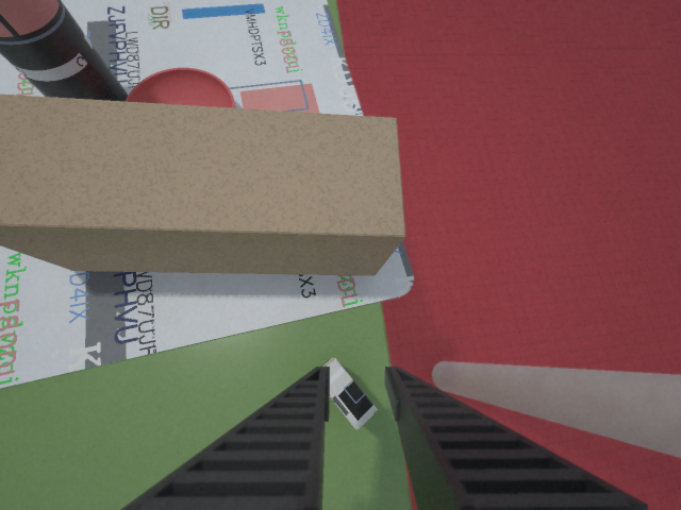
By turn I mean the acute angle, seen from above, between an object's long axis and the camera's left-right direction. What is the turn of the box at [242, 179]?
around 0 deg

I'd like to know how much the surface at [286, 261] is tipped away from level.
around 90 deg

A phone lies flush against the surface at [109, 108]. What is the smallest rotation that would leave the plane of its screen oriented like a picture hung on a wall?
around 90 deg

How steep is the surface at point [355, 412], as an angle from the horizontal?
around 0 deg

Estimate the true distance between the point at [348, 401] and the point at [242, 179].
around 139 millimeters

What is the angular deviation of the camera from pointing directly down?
around 19 deg

